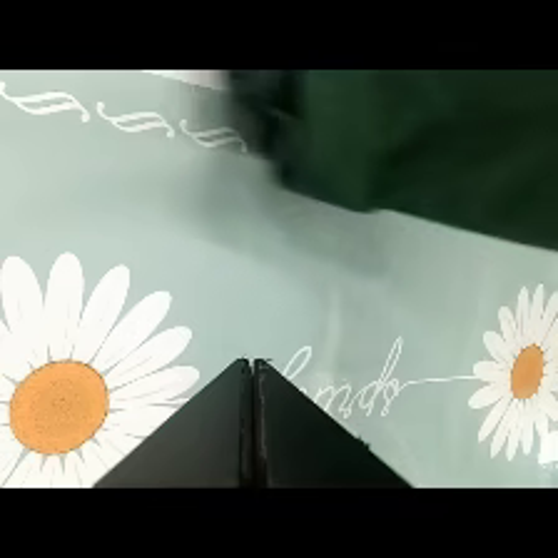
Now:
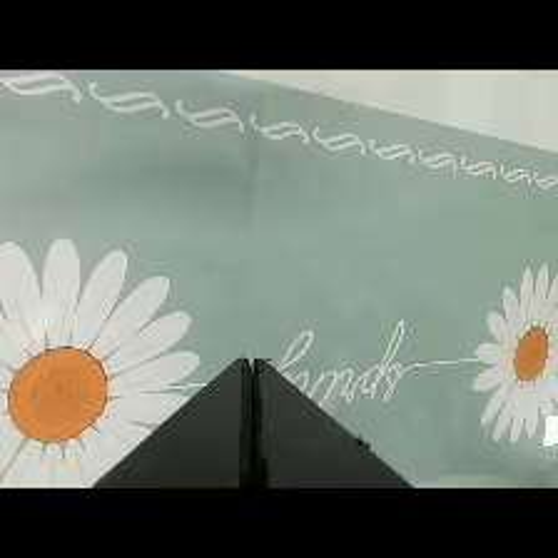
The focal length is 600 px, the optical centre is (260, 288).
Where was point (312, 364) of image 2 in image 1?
[310, 381]
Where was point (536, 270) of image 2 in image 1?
[532, 290]
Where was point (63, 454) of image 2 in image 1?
[63, 467]
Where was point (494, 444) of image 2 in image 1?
[491, 462]
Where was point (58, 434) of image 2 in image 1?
[58, 447]
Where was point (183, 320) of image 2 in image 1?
[183, 334]
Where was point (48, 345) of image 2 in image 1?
[50, 357]
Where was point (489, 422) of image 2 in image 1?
[485, 439]
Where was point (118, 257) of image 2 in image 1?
[121, 272]
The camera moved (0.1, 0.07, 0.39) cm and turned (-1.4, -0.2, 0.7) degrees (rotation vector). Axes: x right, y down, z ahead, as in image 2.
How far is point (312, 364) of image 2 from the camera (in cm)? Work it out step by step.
Match in image 1: (310, 381)
Lens distortion: small
Without the rotation = (310, 381) rotated by (1.4, 0.2, -0.7) degrees = (313, 365)
Parallax in x = 313 - 312 = 1 px, too small to triangulate
Depth ~ 29.9 cm
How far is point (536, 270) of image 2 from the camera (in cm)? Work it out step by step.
Match in image 1: (532, 290)
Lens distortion: small
Without the rotation = (532, 290) rotated by (1.4, 0.2, -0.7) degrees = (535, 272)
Parallax in y = 272 - 270 = 2 px, too small to triangulate
Depth ~ 39.1 cm
